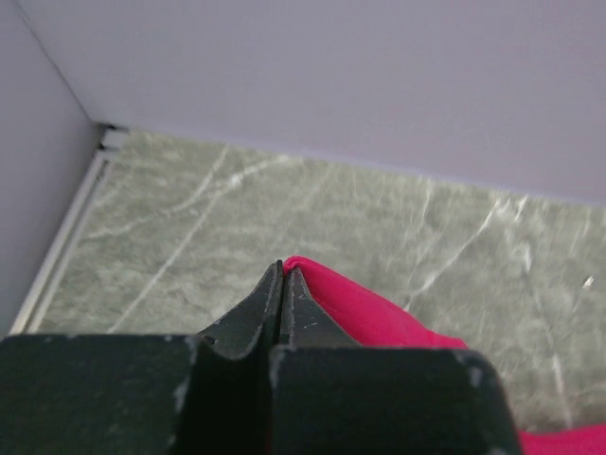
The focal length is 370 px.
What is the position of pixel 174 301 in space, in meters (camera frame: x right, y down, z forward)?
(-0.117, 0.066, 0.341)

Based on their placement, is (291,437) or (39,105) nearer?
(291,437)

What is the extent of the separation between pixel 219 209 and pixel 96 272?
13.0 centimetres

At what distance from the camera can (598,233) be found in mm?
385

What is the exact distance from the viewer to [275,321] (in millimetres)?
90

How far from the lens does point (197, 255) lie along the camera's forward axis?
0.360m

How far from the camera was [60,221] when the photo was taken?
39.3cm

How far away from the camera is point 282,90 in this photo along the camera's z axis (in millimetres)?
343

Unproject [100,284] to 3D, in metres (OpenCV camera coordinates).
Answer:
(-0.188, 0.051, 0.345)

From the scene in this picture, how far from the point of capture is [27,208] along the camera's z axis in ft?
1.187

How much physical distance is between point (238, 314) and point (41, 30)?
0.381 m

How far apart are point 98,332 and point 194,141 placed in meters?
0.218

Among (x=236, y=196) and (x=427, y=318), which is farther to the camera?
(x=236, y=196)

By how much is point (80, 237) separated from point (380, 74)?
0.324 meters

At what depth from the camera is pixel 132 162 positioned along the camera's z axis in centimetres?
40.1

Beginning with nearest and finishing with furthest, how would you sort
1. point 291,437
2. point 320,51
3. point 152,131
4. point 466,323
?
point 291,437 → point 320,51 → point 466,323 → point 152,131

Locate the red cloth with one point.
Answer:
(369, 308)

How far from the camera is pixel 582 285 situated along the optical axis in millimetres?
360
